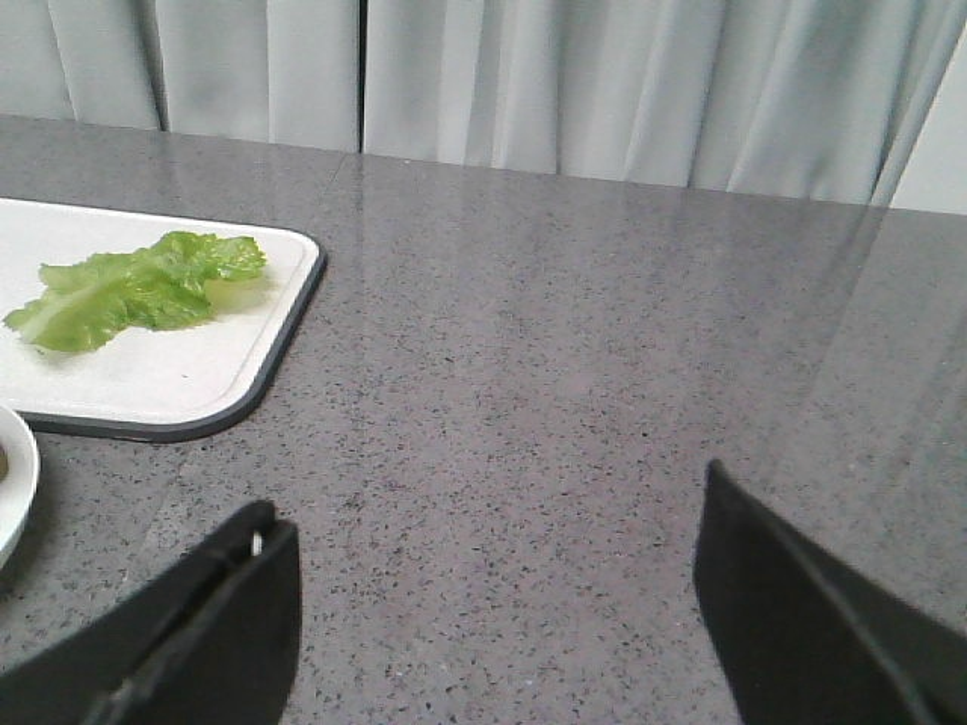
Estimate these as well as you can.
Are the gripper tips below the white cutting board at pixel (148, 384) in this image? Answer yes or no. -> yes
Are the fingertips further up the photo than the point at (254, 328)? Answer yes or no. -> no
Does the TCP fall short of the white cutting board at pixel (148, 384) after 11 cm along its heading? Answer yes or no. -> yes
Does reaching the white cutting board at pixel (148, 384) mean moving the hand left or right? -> left
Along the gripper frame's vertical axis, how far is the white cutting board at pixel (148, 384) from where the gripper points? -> down by 9.0 cm
